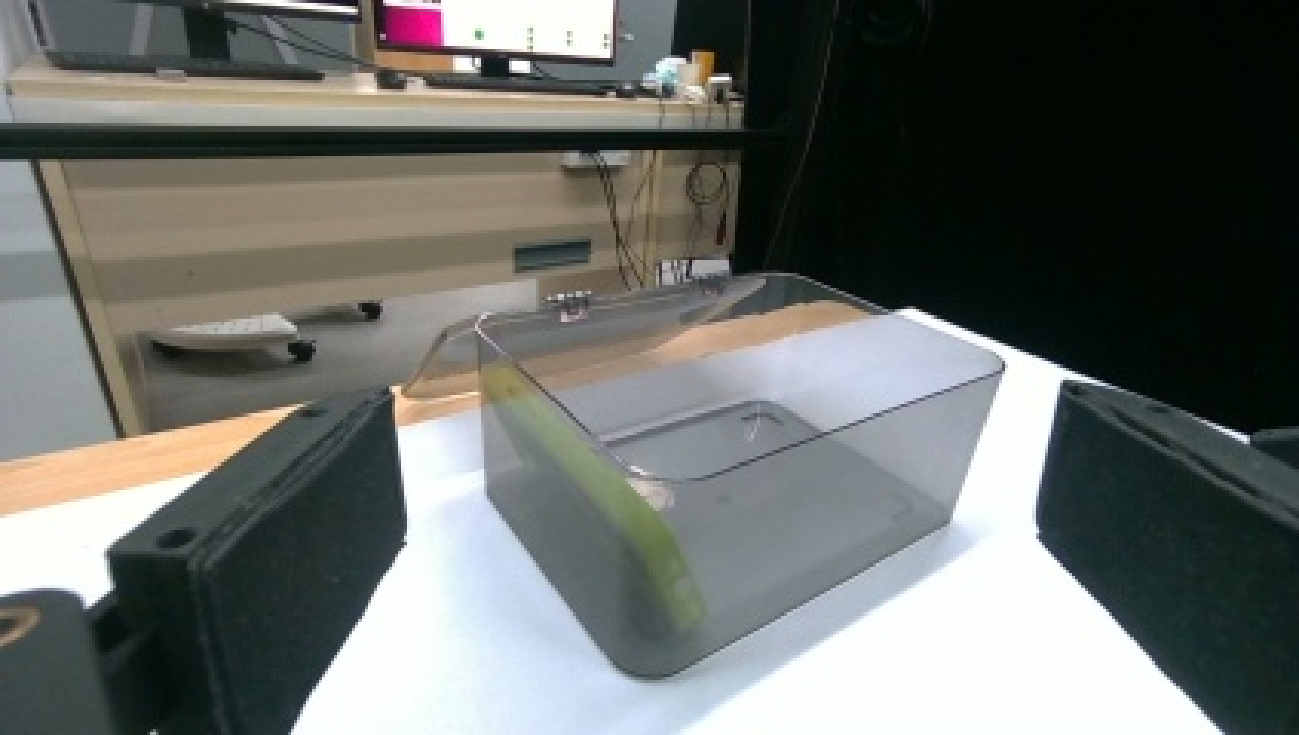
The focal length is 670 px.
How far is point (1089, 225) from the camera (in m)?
1.225
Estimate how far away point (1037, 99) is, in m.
1.258
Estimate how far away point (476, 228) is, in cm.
151.1
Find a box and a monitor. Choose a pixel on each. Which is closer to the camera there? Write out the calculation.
Box: pixel (733, 421), depth ≈ 45.9 cm
Monitor: pixel (503, 32), depth ≈ 168.0 cm
Comparison: 45.9 < 168.0
Closer to the camera: box
